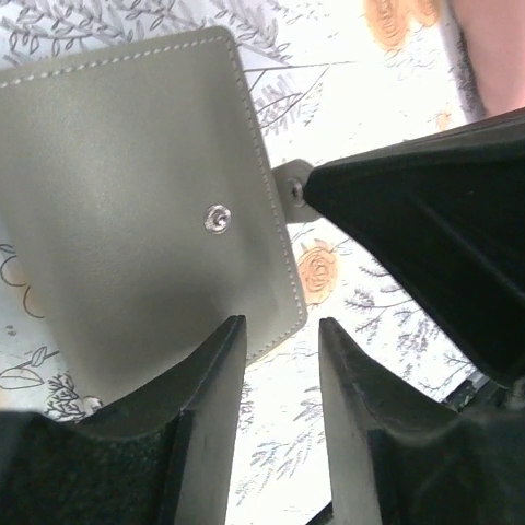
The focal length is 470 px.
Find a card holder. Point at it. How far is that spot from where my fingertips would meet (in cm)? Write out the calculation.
Where the fingertips would meet: at (283, 327), depth ≈ 14.9 cm
Card holder: at (119, 209), depth ≈ 12.6 cm
Ahead = object depth - fingertip depth = 12.6 - 14.9 = -2.3 cm
Right of the fingertips ≈ -4.3 cm
Down from the fingertips ≈ -3.4 cm
Distance = sqrt(ahead^2 + right^2 + down^2) = sqrt((-2.3)^2 + (-4.3)^2 + (-3.4)^2) = 5.9 cm
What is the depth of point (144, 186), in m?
0.128
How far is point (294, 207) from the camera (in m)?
0.159
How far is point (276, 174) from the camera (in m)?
0.158
